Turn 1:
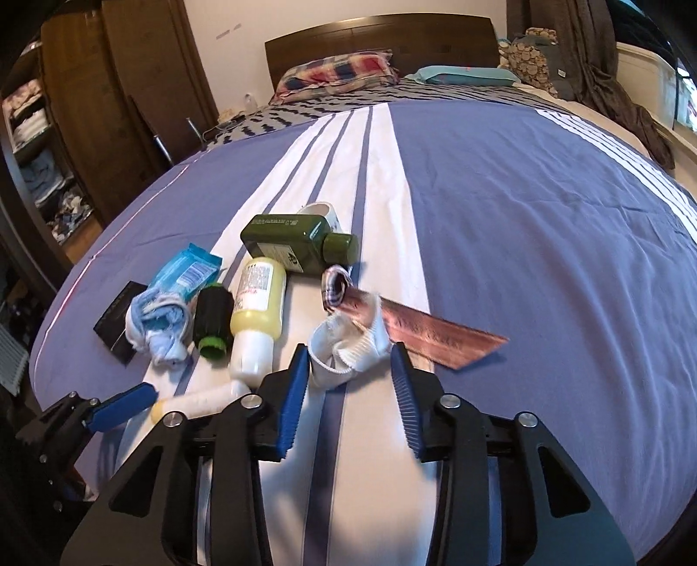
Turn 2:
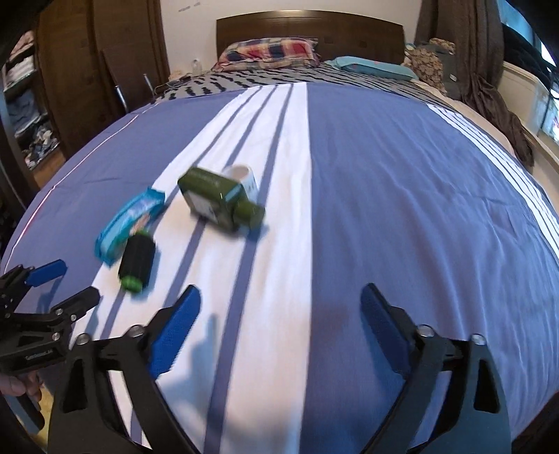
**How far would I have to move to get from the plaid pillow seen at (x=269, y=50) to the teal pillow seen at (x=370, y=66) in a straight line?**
My estimate is 0.621 m.

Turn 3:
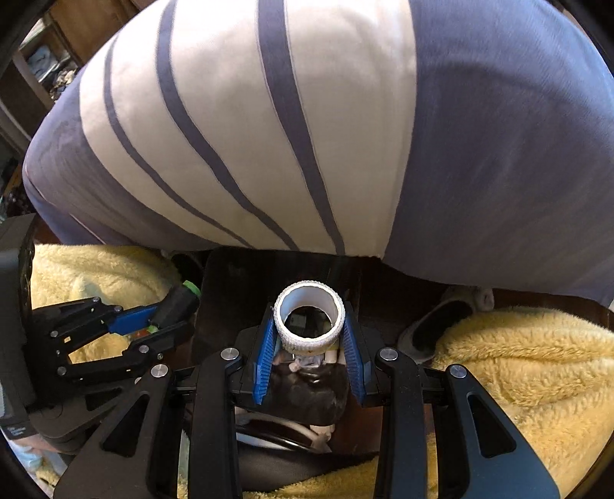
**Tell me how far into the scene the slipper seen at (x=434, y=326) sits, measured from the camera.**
0.369 m, roughly.

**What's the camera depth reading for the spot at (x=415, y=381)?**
It's roughly 0.061 m from the lens.

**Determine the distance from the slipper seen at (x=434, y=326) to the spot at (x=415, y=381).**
approx 0.376 m

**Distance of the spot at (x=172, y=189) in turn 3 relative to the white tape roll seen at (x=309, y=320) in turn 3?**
They're about 0.351 m apart.

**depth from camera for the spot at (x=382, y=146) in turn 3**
Estimated at 0.082 m.

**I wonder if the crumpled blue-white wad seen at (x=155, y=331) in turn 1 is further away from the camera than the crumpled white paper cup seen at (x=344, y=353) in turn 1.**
yes

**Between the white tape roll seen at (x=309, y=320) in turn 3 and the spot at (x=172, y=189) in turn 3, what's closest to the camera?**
The spot at (x=172, y=189) in turn 3 is the nearer one.

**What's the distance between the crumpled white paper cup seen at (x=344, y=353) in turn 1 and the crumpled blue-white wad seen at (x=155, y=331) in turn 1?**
The distance is about 0.129 m.

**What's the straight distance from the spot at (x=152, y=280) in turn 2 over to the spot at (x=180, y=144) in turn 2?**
That's roughly 0.266 m.

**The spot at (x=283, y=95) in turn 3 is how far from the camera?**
Estimated at 0.069 m.

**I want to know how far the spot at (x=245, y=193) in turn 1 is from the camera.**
Close to 0.338 m.

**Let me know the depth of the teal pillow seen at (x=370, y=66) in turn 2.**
0.928 m from the camera.

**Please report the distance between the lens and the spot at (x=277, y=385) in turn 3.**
The spot at (x=277, y=385) in turn 3 sits about 0.398 m away.

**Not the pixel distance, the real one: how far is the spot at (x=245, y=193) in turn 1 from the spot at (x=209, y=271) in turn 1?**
Around 0.182 m.

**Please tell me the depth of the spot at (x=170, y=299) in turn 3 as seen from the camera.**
0.157 m or so.

